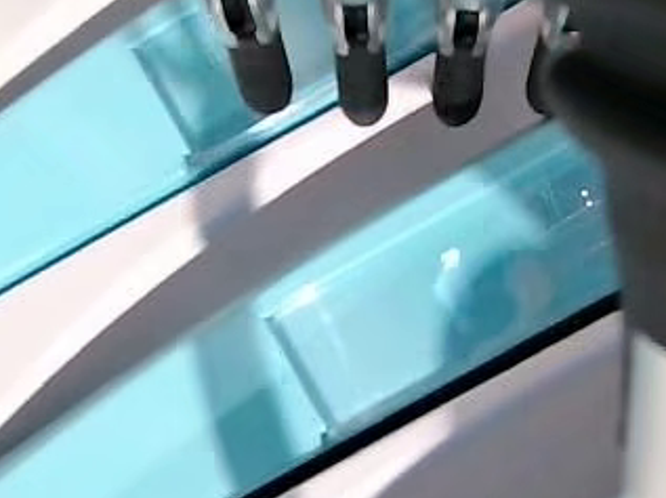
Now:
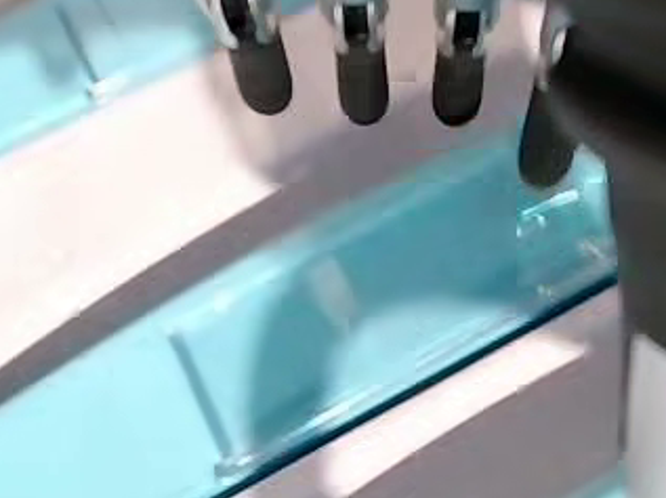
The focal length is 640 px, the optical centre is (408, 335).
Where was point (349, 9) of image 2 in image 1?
on the gripper
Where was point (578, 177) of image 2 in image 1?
out of view
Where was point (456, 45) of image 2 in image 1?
on the gripper
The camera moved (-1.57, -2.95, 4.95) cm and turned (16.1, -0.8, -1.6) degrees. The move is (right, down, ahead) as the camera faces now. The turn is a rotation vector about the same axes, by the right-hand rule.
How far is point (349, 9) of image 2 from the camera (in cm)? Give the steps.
Match in image 1: it moves with the camera, so can't triangulate
Estimated depth ≈ 13.7 cm
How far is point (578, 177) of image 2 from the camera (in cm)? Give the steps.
Match in image 1: out of view, so can't triangulate
Estimated depth ≈ 16.4 cm
